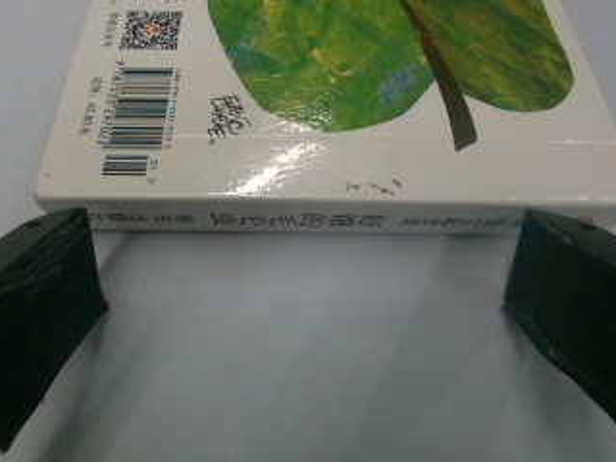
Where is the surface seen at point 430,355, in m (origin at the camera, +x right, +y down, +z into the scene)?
(0.027, 0.028, 0.095)

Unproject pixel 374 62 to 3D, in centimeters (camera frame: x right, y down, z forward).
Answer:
(1.4, -3.7, 9.3)

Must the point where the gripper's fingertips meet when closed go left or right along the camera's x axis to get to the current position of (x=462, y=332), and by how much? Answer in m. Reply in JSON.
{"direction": "right", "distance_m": 0.034}

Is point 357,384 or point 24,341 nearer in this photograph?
point 24,341

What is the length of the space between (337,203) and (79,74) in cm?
6.5

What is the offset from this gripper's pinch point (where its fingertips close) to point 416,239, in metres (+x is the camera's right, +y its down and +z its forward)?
(0.025, 0.000, -0.006)

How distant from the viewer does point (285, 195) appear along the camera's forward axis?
0.086m

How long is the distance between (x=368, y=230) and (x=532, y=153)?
0.122 ft

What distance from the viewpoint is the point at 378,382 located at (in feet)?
0.302

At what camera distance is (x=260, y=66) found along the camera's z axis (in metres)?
0.090

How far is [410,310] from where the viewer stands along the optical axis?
99 millimetres

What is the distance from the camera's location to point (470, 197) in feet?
0.277

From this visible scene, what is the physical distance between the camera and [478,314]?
10.0 cm

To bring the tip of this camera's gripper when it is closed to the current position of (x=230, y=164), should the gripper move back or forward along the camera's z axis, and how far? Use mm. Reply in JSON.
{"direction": "back", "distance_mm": 23}

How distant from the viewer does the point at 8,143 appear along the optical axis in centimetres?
10.8

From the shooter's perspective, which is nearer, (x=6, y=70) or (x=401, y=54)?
(x=401, y=54)

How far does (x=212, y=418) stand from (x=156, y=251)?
41mm

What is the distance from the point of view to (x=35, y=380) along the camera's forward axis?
0.061 meters

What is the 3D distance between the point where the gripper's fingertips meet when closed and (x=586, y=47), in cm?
10.6

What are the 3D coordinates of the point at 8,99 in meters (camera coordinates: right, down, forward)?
(-0.086, -0.038, 0.113)

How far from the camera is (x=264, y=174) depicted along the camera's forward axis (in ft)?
0.290

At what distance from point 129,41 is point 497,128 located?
85 mm

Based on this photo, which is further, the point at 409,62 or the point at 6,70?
the point at 6,70

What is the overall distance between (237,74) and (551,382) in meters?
0.096

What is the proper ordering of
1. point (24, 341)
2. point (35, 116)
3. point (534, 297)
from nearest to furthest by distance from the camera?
point (24, 341), point (534, 297), point (35, 116)

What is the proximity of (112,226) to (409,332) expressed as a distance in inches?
2.81

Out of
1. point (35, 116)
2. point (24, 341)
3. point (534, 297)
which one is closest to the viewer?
point (24, 341)
